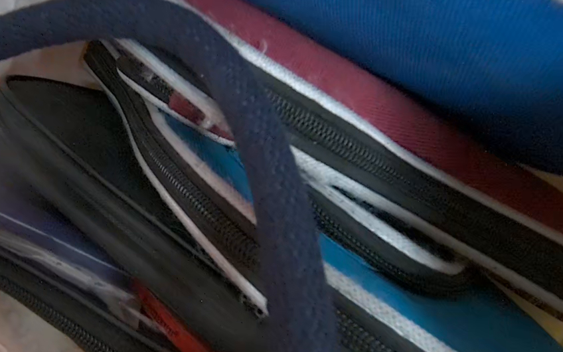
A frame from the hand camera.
I'd like the distance from the camera to the point at 374,13. Report lengths in inches. Reply in plain English.

4.8 inches, roughly.

What's the spatial distance between the black-edged case at 84,139 and the point at 374,13 in inches? Reply in plain English.

Roughly 4.2 inches.

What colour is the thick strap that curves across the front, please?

Dark navy blue

Let me know the depth of the point at 464,345. Report lengths in inches. Reply in plain English.

The point at 464,345 sits about 5.5 inches away.

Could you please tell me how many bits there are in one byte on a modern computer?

Eight bits

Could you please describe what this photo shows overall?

The photo is a close-up of what look like several zipped fabric cases or bags packed closely together. Dark zips with pale edging run diagonally across the view, among areas of blue, dark red and black. A thick fabric strap or handle curves across the front.

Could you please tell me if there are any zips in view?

Yes, there are.

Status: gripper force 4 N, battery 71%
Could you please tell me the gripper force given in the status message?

4 N

